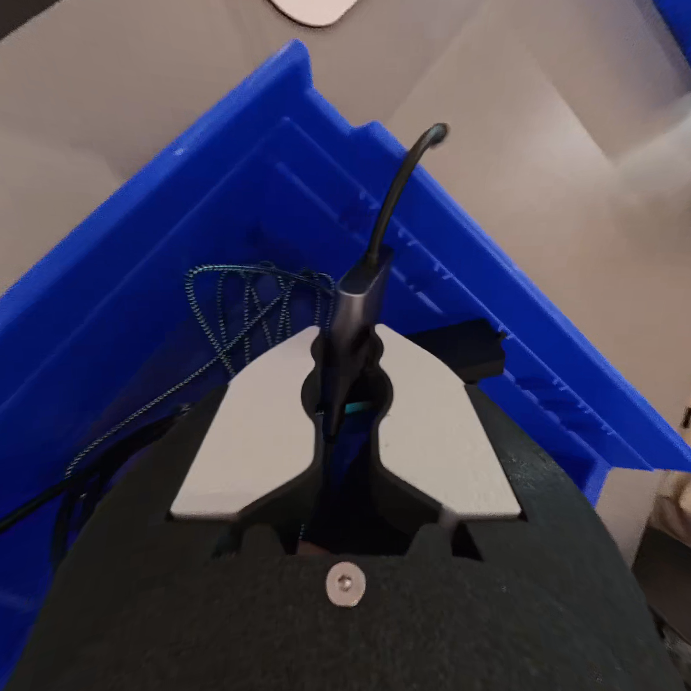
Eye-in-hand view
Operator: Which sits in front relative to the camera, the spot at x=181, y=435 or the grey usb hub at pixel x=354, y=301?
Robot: The spot at x=181, y=435.
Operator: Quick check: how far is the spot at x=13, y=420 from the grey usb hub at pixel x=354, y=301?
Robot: Roughly 11.5 centimetres.
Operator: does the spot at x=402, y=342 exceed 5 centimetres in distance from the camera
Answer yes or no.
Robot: Yes.
